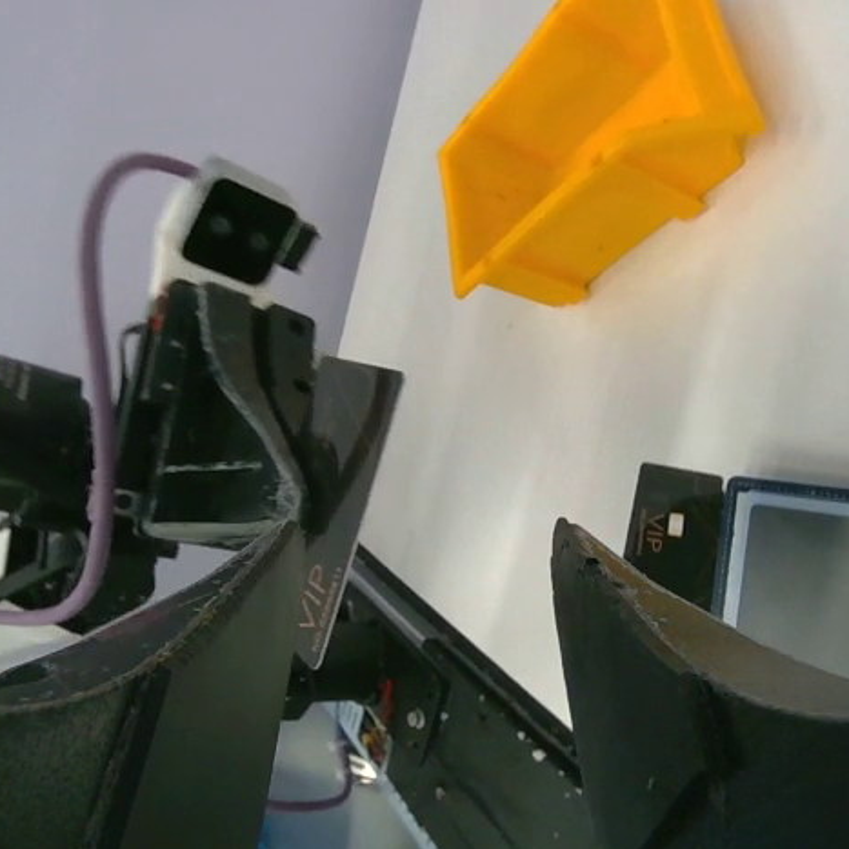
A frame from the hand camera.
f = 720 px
Q1. If only the left half of the picture were blacked out, would the black card at (673, 531) be mostly blacked out too? Format: JSON
A1. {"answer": "no"}

Q2. To get the black card at (673, 531) out of the picture by the shortest sideways route, do I slide it left or right? Format: JSON
A2. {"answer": "right"}

